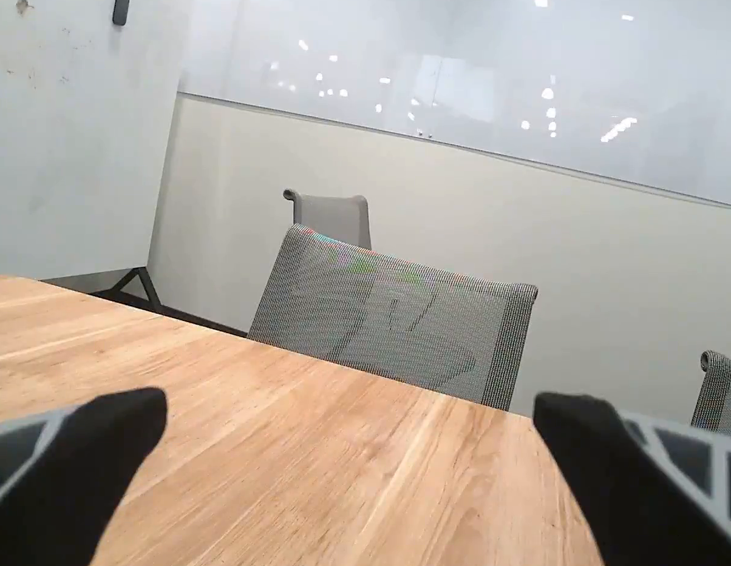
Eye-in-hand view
- which is nearer, pixel (x=691, y=17) or pixel (x=166, y=147)
- pixel (x=691, y=17)
- which is nearer, pixel (x=703, y=60) or pixel (x=127, y=179)
- pixel (x=703, y=60)
- 2m — is pixel (x=598, y=279) closer than that to the camera? (Y/N)
- N
- Along the viewing direction, how far away is pixel (x=616, y=96)?
- 2.32m
- depth of pixel (x=661, y=400)
- 2.39m
- Between pixel (x=127, y=179) and pixel (x=598, y=279), what's the distance?
- 2.09m
- How far do you reckon pixel (x=703, y=60) is from pixel (x=166, y=147)?
- 2.38m
